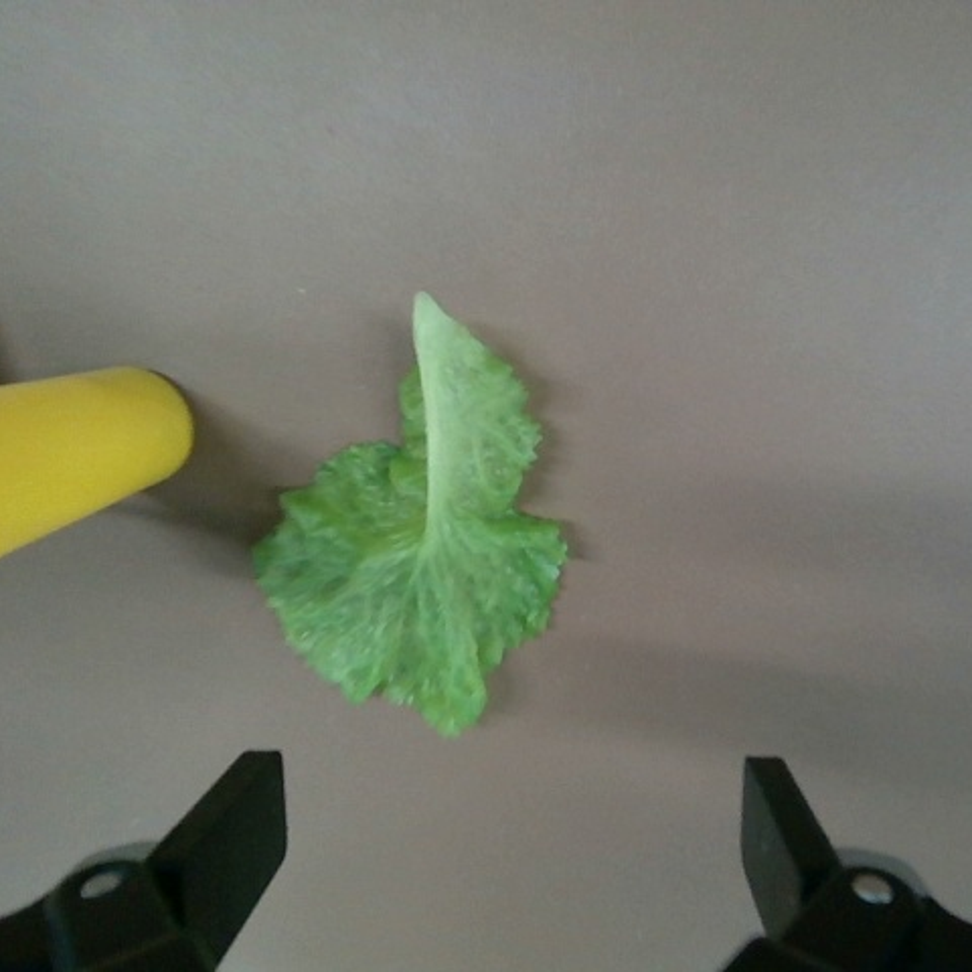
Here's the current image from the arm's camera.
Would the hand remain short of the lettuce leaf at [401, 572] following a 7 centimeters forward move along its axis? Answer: Yes
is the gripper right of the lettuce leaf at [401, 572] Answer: Yes
